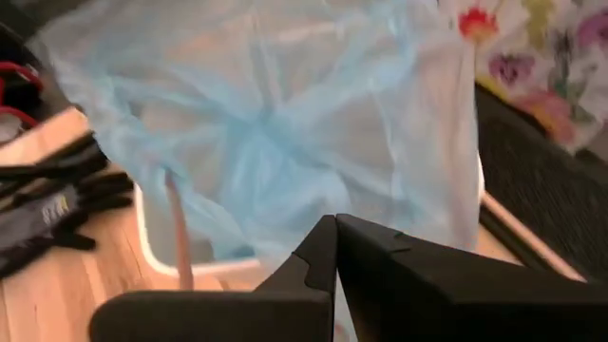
Question: how far away is pixel (351,257) from pixel (22,186)
A) 70.7 cm
B) 109.0 cm
C) 168.1 cm
D) 259.3 cm
Answer: A

Question: Taking depth into account, what's the distance between pixel (527,96) and pixel (280,281)?
A) 77.9 cm
B) 143.7 cm
Answer: B

Question: Which is nearest the camera out of pixel (22,186) and pixel (280,281)?
A) pixel (22,186)
B) pixel (280,281)
Answer: B

Question: Which has the lower depth value, pixel (5,248) or pixel (588,81)?
A) pixel (5,248)
B) pixel (588,81)
Answer: A

Question: the depth at pixel (71,230)?
A) 109.7 cm
B) 51.7 cm
Answer: B

Question: Pixel (588,81) from pixel (71,230), distance?
A) 300.2 cm
B) 141.2 cm
C) 1355.6 cm
D) 637.9 cm
Answer: B

